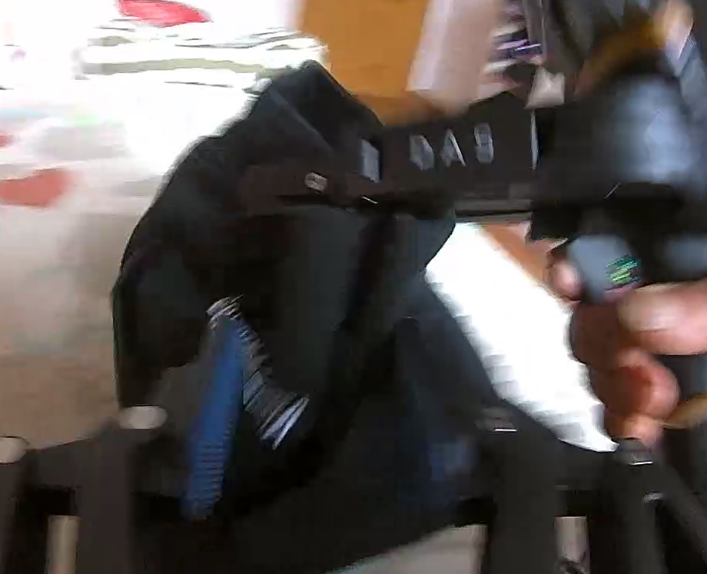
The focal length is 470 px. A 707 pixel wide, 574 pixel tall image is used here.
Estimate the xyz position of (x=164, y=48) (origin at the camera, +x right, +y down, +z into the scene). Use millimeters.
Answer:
(-311, -387, 664)

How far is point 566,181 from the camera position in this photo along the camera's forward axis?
0.090m

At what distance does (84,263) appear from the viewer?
1.047 feet

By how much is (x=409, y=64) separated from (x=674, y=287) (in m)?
3.427

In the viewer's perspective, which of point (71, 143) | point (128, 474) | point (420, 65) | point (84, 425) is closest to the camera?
point (128, 474)

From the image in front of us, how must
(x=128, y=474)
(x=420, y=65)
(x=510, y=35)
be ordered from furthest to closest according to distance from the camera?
(x=420, y=65), (x=510, y=35), (x=128, y=474)

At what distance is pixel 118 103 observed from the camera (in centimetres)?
58.9

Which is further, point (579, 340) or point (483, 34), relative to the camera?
point (483, 34)

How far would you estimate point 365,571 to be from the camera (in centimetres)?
19.9

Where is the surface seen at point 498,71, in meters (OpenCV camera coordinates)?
(0.752, -1.055, 2.136)

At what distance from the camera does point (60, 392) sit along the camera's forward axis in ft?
0.745

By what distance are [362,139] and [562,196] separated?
45 millimetres

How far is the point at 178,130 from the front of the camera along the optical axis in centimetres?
55.5

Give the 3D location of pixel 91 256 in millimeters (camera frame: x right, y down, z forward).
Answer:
(-202, -19, 328)

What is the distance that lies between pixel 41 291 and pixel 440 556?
0.301 metres

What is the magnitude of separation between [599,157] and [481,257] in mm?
405

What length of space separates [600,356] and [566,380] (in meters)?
0.246

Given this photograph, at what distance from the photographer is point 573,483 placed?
7.0cm

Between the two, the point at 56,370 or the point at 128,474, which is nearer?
the point at 128,474

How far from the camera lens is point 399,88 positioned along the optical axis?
10.542 feet

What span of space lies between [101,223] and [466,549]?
0.367 m

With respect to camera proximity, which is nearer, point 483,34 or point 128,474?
point 128,474

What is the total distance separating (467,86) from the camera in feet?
9.038
